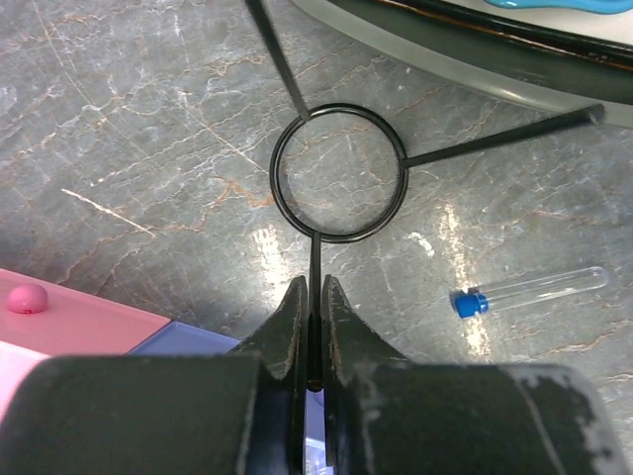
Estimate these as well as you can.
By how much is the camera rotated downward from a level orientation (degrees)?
81
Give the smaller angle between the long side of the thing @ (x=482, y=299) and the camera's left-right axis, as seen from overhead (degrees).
12
